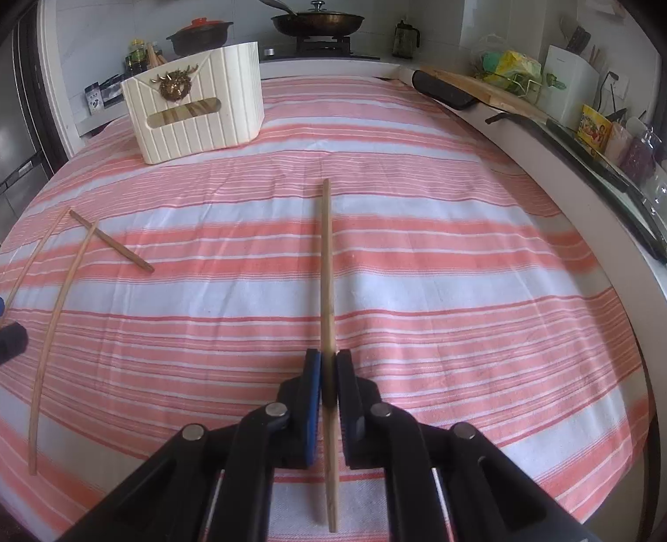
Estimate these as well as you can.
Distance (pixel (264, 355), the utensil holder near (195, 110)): 27.6 cm
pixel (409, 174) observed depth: 24.3 cm
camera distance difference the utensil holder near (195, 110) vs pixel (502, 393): 12.1 cm
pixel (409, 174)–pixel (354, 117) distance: 16.7 cm
